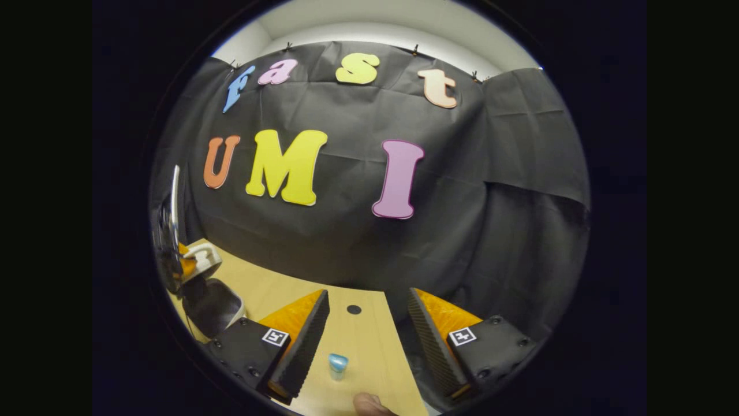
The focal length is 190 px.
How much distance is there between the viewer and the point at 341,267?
768 mm

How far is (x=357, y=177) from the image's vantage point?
2.208 ft

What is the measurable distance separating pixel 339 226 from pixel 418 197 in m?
0.33

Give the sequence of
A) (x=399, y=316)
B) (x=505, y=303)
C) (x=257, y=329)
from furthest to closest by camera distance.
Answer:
(x=399, y=316) → (x=505, y=303) → (x=257, y=329)

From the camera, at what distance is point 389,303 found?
2.723ft

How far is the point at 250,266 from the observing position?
29.64 inches

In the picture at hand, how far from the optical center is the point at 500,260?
676mm

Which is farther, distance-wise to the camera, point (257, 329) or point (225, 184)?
point (225, 184)

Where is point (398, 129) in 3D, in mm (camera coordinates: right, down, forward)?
(122, -428, 652)

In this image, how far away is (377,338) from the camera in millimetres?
520

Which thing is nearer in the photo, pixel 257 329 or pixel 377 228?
pixel 257 329

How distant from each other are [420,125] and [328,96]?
0.41 meters

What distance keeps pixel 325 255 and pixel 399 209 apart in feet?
1.18

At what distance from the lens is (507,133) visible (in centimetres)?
59.5

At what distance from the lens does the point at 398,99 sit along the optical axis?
0.62 meters

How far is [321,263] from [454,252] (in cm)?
58.3

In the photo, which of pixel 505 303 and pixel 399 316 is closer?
pixel 505 303

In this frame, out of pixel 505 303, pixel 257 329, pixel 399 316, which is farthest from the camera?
pixel 399 316

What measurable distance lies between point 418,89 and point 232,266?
124.0cm

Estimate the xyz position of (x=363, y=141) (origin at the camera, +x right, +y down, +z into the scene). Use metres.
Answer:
(-0.013, -0.357, 0.653)

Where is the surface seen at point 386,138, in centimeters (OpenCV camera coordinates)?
(7.5, -37.5, 65.6)

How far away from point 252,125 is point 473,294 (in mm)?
1364

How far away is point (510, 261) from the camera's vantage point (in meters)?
0.63
